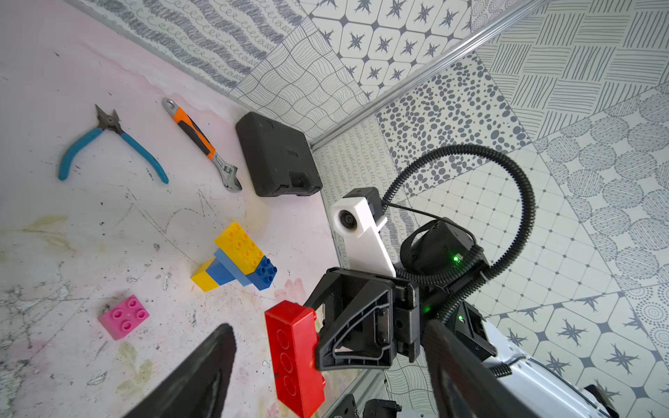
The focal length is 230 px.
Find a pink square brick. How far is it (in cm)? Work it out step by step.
Pixel: (123, 316)
Edge pixels: (115, 306), (133, 330)
Apparent size = √((133 - 115)² + (330 - 306)²) = 30 px
Physical size ≈ 3.2 cm
Distance from the camera = focal length × physical size / apparent size = 230 × 3.2 / 30 = 24.5 cm
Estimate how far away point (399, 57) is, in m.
0.686
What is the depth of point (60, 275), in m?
0.250
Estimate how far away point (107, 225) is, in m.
0.299
